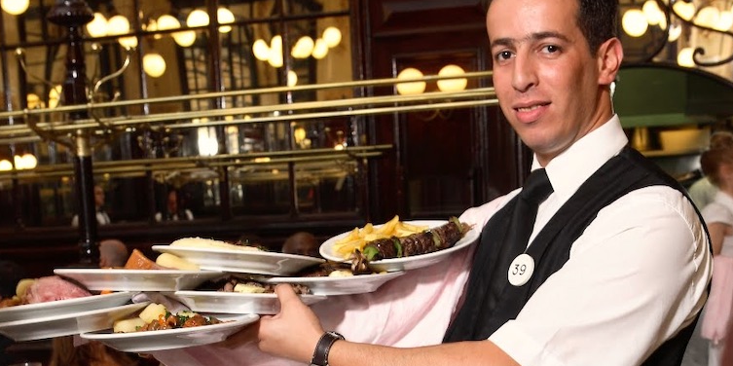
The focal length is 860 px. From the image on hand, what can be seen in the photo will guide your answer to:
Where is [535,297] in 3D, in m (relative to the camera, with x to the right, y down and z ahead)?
(0.25, 0.17, 1.28)

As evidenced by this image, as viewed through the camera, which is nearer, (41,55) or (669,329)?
(669,329)

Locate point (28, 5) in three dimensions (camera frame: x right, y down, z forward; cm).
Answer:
(-236, -124, 613)

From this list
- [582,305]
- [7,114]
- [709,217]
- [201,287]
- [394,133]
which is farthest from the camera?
[394,133]

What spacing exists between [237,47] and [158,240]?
4.52 ft

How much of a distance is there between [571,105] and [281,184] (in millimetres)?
4214

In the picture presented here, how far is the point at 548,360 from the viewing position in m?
1.23

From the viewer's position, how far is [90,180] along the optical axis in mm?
2493

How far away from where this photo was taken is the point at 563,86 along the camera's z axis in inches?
55.9

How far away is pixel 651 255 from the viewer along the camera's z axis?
1.24 m

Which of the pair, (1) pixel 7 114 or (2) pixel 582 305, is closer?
(2) pixel 582 305

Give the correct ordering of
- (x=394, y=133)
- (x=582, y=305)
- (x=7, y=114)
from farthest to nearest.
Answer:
1. (x=394, y=133)
2. (x=7, y=114)
3. (x=582, y=305)

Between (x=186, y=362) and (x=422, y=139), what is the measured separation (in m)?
3.87

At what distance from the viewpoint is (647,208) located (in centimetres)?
129

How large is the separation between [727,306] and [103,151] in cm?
396

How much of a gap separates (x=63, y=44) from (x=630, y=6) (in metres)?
3.73

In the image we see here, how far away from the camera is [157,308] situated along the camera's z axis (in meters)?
1.43

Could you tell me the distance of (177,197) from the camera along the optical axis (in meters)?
5.81

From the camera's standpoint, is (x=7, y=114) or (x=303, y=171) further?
(x=303, y=171)

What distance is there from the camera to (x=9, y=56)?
615 centimetres

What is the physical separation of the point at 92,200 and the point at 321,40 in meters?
3.10

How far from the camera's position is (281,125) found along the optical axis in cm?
549

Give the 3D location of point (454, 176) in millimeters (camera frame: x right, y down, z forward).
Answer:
(534, -39, 5244)
